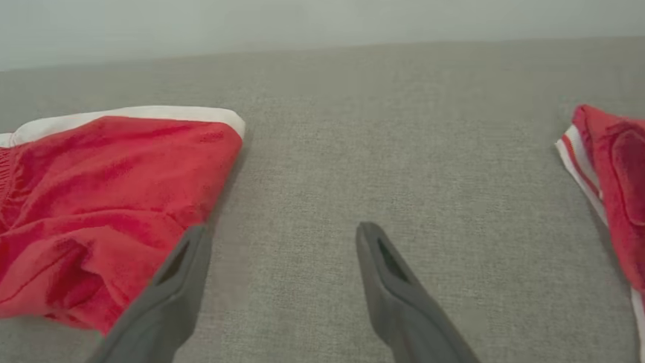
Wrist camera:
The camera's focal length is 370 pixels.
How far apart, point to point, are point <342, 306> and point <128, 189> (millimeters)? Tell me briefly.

The distance from point <342, 306> to point <128, 189> is 140 mm.

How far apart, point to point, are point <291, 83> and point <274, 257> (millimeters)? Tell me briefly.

The distance from point <291, 83> to point <274, 257> is 184 mm.

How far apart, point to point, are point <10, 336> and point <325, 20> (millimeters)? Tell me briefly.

The distance from point <10, 336> to point <325, 20> is 483 mm.

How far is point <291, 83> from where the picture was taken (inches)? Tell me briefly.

Point <291, 83> appears at a camera distance of 13.3 in.

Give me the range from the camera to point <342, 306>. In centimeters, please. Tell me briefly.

The camera is separated from point <342, 306> by 19.0 cm.

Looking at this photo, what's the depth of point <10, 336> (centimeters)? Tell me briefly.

Looking through the camera, point <10, 336> is about 19.5 cm away.

